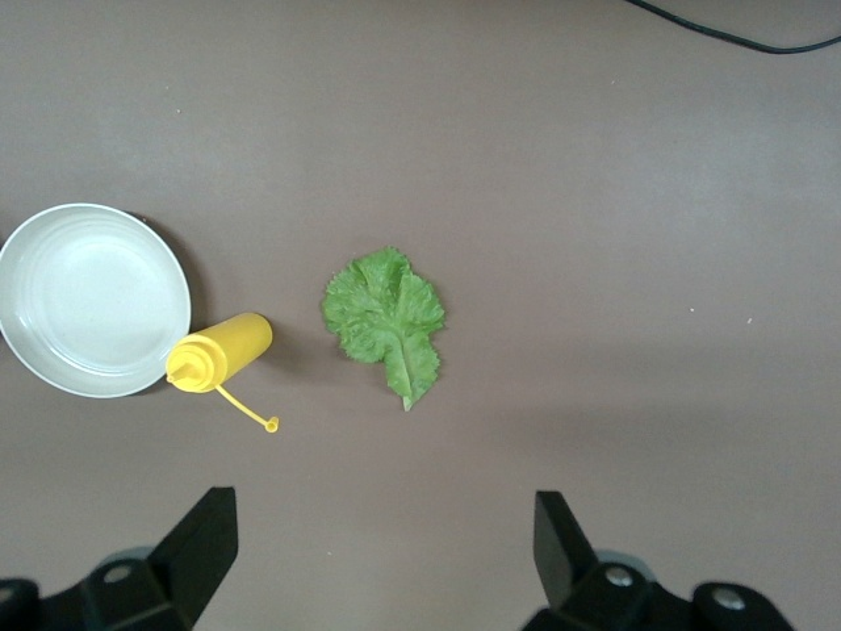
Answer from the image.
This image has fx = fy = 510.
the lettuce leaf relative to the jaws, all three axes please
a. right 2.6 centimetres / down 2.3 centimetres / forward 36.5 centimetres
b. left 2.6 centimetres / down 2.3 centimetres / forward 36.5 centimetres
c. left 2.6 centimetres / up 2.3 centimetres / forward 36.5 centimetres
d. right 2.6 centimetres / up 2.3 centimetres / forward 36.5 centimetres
c
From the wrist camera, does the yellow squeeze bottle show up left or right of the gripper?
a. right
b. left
b
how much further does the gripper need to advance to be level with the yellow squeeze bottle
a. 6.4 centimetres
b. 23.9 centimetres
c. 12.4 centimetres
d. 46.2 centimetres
b
